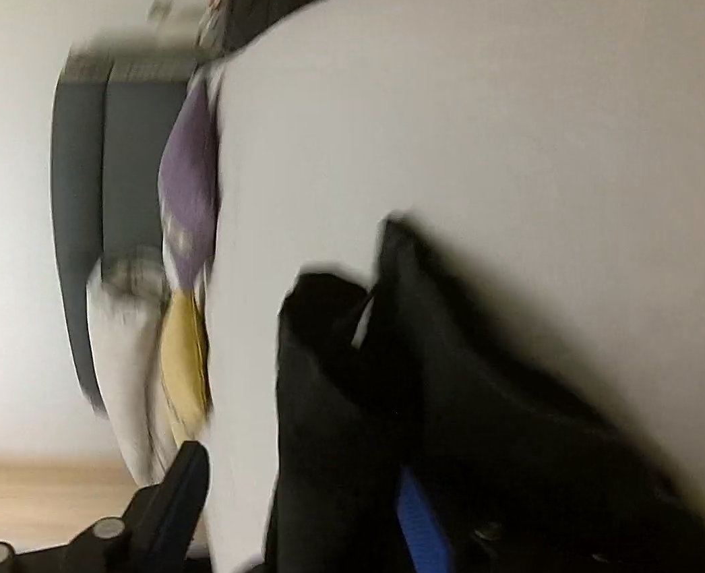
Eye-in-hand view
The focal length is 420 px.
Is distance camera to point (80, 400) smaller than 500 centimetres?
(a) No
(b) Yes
(b) Yes
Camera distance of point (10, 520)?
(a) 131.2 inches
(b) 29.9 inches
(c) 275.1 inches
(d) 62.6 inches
(d) 62.6 inches
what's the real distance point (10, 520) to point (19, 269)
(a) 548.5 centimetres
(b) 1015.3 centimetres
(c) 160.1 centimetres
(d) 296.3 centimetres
(c) 160.1 centimetres
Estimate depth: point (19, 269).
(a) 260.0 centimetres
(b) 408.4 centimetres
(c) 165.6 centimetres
(c) 165.6 centimetres
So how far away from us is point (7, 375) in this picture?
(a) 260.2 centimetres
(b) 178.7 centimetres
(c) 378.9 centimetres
(b) 178.7 centimetres
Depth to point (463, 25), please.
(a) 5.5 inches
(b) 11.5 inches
(a) 5.5 inches
